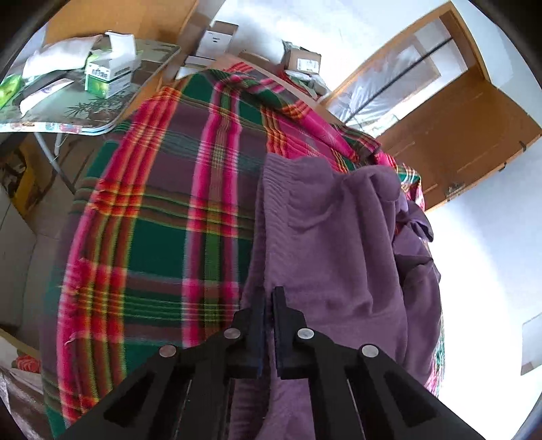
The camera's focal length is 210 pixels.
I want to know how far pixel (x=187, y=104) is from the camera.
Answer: 172 millimetres.
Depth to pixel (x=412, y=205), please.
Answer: 362 millimetres.
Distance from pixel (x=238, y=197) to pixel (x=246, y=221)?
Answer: 23 millimetres.
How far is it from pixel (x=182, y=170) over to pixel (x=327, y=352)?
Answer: 158 millimetres.
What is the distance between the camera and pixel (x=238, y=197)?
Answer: 173 millimetres.
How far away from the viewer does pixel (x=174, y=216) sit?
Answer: 134 millimetres.
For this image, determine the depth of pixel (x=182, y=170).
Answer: 151 millimetres.
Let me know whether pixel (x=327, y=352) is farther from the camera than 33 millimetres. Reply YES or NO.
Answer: YES.
